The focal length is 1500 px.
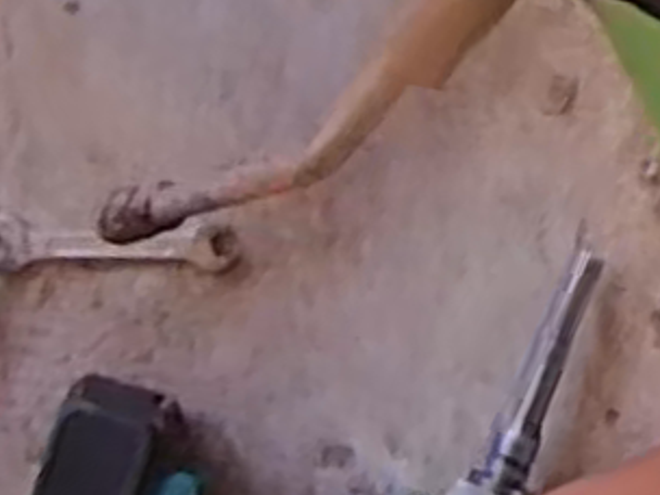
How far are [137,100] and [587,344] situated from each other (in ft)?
0.864

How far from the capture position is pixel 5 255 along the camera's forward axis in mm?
775

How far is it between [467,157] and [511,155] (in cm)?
2.3

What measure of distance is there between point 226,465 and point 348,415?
6.8cm

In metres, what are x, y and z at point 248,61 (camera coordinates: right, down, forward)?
(-0.042, -0.097, 0.785)

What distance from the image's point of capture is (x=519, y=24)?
2.605 ft

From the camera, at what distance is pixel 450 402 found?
0.777 m

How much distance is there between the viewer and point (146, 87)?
0.779 metres

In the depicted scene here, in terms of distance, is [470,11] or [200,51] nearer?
[470,11]

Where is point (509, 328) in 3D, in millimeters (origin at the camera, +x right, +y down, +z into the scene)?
(93, 42, 774)

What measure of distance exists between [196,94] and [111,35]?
0.171ft

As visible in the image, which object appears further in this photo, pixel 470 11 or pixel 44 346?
pixel 44 346

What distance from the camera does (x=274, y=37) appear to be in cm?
78.3

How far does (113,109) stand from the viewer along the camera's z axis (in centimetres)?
77.6

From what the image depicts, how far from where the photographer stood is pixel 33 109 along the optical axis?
77.5 centimetres

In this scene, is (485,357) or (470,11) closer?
(470,11)

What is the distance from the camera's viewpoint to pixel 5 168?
0.779 metres

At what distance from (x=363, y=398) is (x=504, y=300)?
89 millimetres

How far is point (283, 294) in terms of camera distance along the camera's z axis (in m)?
0.776

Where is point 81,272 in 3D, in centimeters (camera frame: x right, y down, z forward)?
(-12.9, 1.3, 78.5)

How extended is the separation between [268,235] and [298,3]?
0.122 metres
